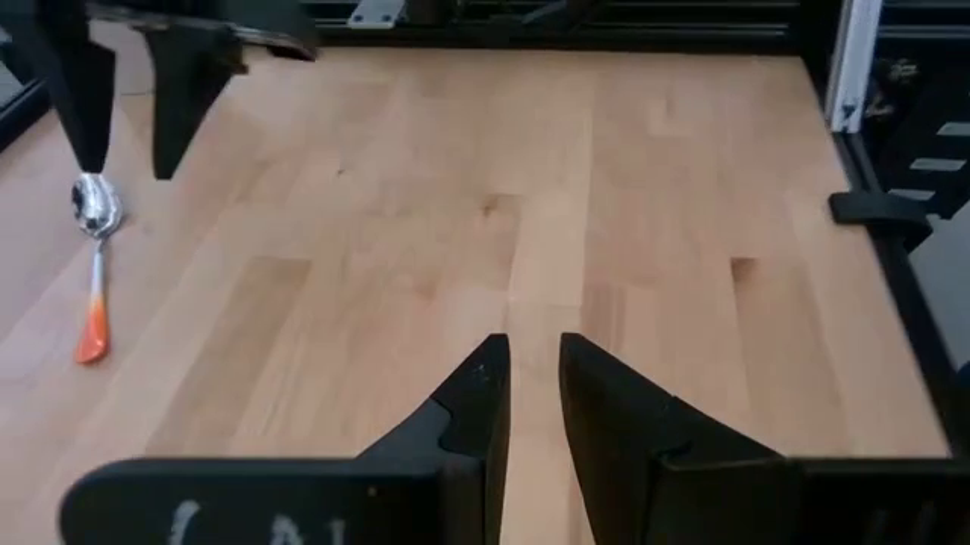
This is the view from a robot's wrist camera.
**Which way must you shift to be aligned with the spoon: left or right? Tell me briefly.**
My answer: left.

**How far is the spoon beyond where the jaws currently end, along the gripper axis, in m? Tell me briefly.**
0.275 metres from the fingertips.

